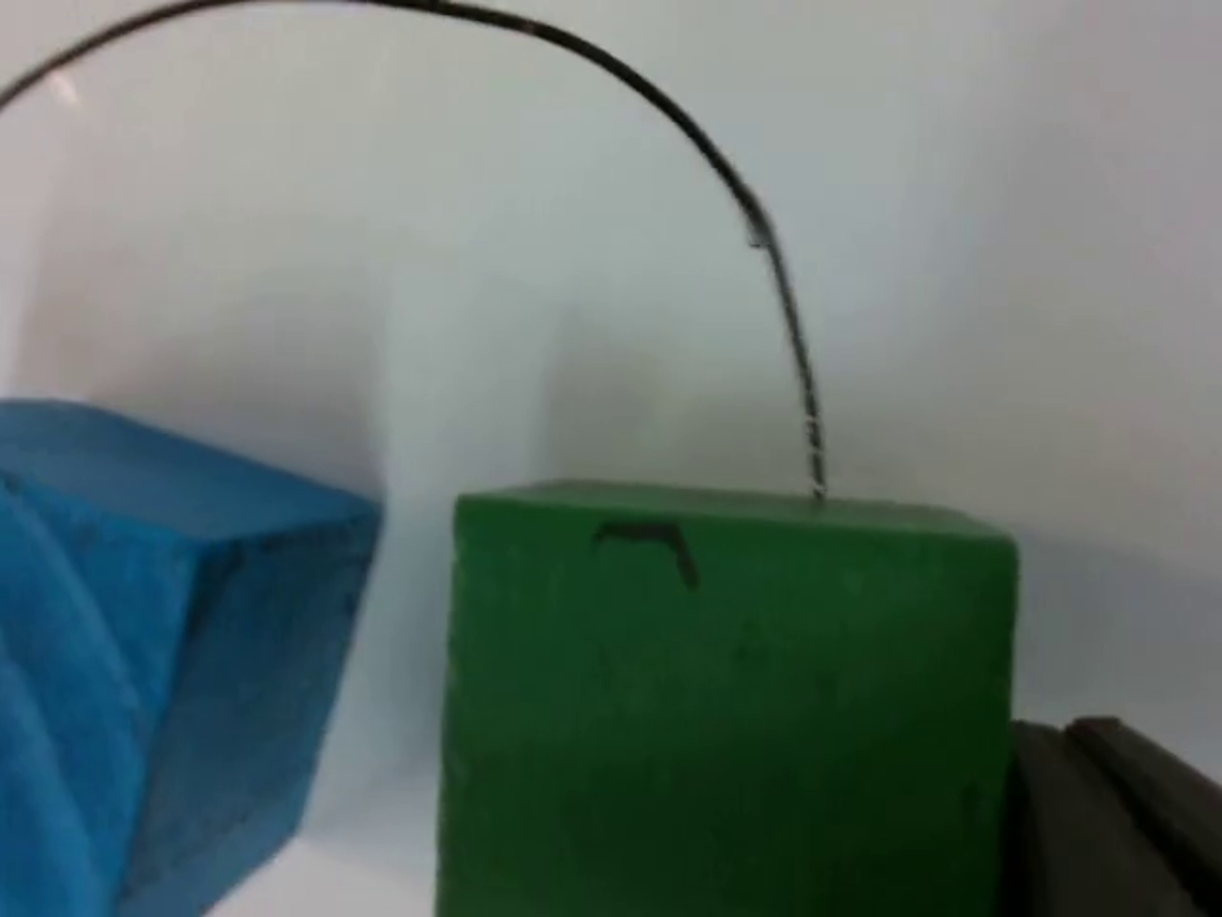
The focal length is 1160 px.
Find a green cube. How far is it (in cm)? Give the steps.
Pixel: (728, 705)
Opposite edges: (447, 697), (1006, 721)
Size in pixels = √((1006 − 447)² + (721 − 697)²) = 560 px
Actual size ≈ 4.7 cm
Distance from the camera = focal length × actual size / size in pixels = 1160 × 4.7 / 560 = 9.7 cm
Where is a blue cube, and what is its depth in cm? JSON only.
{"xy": [184, 577], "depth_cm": 11.3}
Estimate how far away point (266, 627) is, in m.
0.133
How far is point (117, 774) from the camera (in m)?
0.115
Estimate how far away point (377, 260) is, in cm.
16.2
